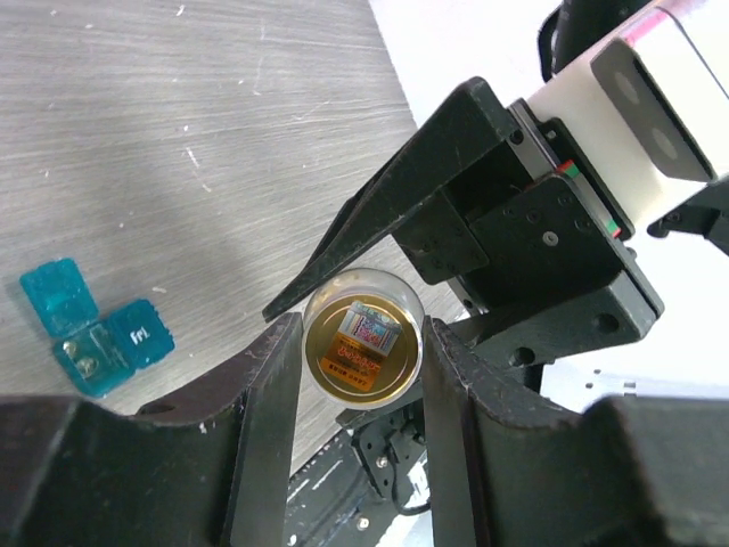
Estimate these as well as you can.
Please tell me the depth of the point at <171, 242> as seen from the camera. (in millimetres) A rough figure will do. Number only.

327

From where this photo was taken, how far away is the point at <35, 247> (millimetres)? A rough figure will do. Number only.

263

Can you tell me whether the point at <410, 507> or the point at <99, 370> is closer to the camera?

point at <410, 507>

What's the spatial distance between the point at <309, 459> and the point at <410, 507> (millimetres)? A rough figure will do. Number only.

21

